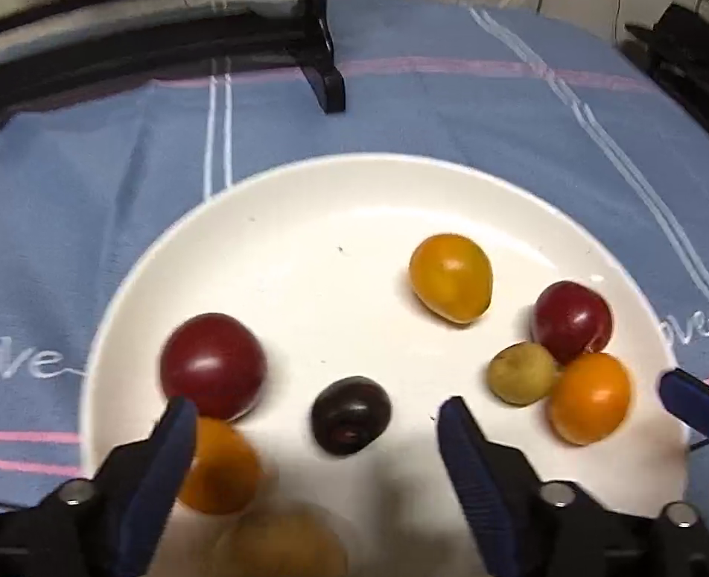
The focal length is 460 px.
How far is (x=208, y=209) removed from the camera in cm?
20.9

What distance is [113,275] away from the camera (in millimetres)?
216

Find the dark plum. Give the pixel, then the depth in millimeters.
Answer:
[351,416], 160 millimeters

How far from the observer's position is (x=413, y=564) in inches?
5.87

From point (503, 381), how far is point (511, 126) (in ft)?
0.755

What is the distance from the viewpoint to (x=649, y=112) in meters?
0.381

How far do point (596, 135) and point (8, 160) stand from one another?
18.96 inches

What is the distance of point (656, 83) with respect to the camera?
3.058ft

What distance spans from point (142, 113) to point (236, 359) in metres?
0.258

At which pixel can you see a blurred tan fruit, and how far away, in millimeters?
(278,565), 118 millimeters

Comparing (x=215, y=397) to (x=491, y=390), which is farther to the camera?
(x=491, y=390)

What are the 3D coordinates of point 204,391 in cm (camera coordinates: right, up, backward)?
(-5.2, -3.6, -15.0)

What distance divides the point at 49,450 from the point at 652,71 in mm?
1397

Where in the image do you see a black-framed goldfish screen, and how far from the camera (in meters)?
(327, 86), 0.329 meters

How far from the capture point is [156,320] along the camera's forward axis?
18.3 cm

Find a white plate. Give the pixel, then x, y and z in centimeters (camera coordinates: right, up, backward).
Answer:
(315, 169), at (-2.0, 6.2, -23.3)

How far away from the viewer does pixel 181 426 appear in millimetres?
98

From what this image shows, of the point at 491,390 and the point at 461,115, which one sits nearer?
the point at 491,390

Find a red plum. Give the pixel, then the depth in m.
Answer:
[211, 365], 0.152 m

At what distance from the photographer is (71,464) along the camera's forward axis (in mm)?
149

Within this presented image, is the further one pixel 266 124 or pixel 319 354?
pixel 266 124

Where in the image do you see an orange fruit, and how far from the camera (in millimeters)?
(216, 468), 136 millimeters

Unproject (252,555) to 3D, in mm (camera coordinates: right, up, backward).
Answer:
(-29, -81, -119)
